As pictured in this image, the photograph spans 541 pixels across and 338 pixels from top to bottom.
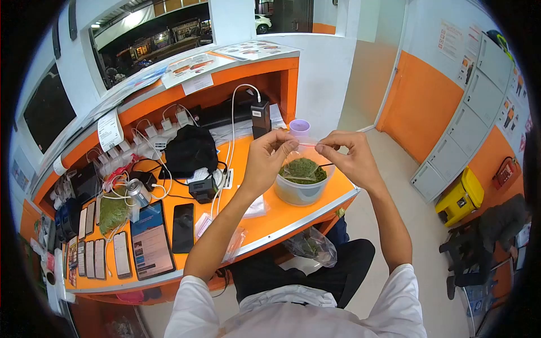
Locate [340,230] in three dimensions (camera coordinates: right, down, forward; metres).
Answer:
(0.401, 0.361, 0.941)

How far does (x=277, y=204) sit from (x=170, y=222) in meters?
0.341

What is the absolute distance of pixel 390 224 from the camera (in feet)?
0.895

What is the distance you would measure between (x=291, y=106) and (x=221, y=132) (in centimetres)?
29.4

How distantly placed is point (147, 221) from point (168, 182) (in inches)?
6.50

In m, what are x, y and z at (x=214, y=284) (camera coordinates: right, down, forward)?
(-0.410, 0.784, 0.944)

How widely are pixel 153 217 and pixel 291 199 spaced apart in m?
0.458

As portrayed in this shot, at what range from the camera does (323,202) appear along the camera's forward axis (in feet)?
1.662

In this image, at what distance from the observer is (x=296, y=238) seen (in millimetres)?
726

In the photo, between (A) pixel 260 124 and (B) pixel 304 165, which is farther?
(A) pixel 260 124

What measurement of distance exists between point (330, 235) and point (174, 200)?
795 mm

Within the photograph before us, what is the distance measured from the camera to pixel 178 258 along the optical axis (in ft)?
1.278

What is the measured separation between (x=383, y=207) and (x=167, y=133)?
79.9 centimetres

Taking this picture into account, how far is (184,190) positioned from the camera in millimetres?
534

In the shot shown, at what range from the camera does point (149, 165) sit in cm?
59.3

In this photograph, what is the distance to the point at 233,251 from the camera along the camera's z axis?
16.00 inches

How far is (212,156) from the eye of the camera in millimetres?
556

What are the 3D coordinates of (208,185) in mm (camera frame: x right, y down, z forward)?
(-184, 42, 462)

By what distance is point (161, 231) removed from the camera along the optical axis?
43.3 cm
